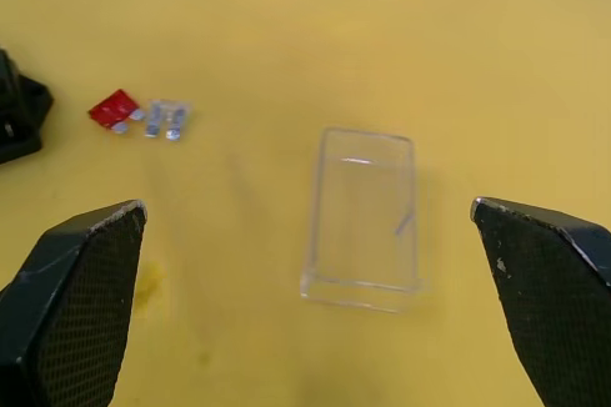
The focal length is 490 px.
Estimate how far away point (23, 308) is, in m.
0.061
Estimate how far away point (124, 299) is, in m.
0.090
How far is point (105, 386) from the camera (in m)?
0.077
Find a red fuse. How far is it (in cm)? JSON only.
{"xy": [119, 106], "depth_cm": 21.0}
